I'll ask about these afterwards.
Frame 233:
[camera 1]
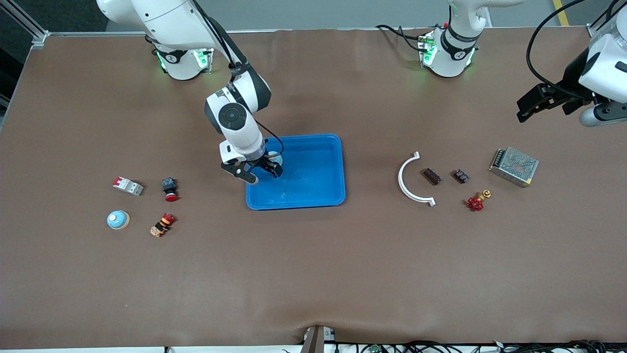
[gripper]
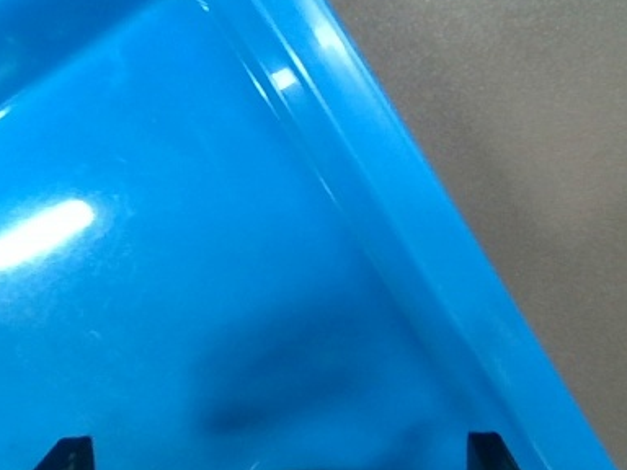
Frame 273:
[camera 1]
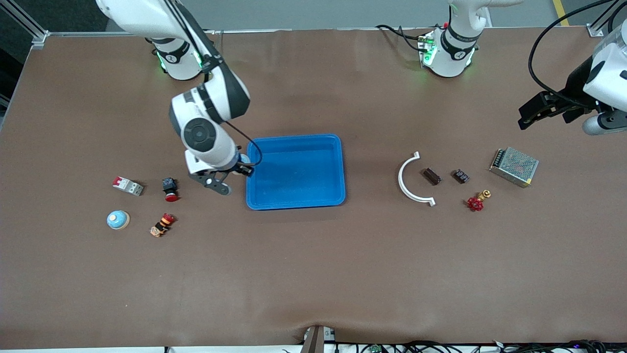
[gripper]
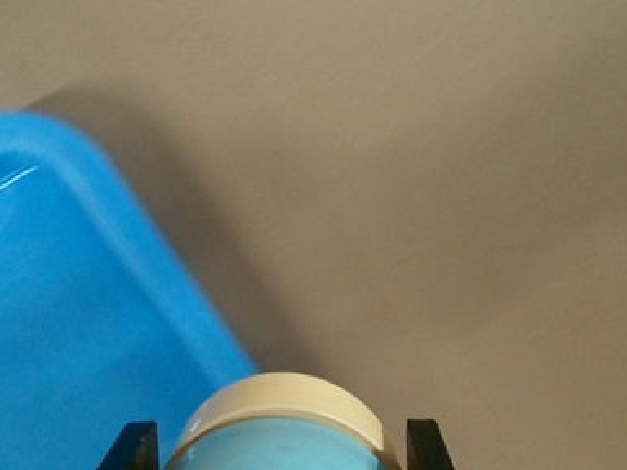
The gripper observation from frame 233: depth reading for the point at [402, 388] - 17.4 cm
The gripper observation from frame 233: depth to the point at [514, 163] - 16.5 cm
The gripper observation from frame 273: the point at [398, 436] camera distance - 29.9 cm
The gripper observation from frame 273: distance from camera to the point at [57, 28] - 23.2 cm
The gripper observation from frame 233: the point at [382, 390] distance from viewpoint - 17.5 cm
